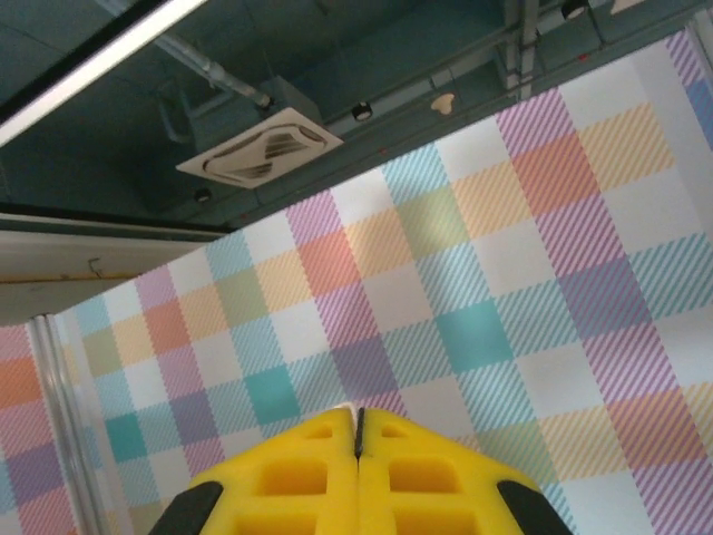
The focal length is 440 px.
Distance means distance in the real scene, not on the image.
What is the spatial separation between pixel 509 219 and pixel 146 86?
1737 millimetres

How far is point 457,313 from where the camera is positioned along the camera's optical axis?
0.64 m

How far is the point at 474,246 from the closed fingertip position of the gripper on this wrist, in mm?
567

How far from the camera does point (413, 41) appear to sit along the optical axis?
191.2cm

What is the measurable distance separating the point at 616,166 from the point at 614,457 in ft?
1.25

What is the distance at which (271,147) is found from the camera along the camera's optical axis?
1.89 metres

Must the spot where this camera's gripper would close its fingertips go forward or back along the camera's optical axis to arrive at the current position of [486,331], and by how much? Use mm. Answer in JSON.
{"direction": "forward", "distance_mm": 531}

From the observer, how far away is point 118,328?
863 mm

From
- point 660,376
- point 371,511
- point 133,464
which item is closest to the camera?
point 371,511

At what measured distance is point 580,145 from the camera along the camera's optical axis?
581 mm

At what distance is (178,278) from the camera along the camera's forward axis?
809 mm

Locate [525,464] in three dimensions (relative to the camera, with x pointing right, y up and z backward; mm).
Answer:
(243, -273, -607)

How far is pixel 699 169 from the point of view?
0.54 meters

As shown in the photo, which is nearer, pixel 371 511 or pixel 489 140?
pixel 371 511

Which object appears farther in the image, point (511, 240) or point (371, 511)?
point (511, 240)

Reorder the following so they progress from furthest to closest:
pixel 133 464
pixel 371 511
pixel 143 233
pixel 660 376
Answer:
pixel 143 233 → pixel 133 464 → pixel 660 376 → pixel 371 511

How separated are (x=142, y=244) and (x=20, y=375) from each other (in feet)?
2.96

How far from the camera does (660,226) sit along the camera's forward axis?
0.55 metres

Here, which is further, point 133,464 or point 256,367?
point 133,464

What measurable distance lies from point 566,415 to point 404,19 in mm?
1867

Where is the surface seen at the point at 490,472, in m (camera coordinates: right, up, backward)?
(0.021, -0.031, -0.066)

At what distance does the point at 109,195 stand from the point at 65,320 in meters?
1.46

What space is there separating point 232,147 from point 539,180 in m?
1.46

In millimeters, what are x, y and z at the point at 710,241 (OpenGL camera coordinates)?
(441, 34, -533)

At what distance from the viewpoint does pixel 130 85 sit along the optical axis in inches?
69.31

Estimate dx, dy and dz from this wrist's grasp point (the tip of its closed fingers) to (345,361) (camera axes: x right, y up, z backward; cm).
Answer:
(-1.0, -11.2, -60.5)

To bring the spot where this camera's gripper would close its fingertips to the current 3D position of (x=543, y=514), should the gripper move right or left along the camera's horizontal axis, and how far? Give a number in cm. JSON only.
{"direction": "right", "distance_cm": 2.3}
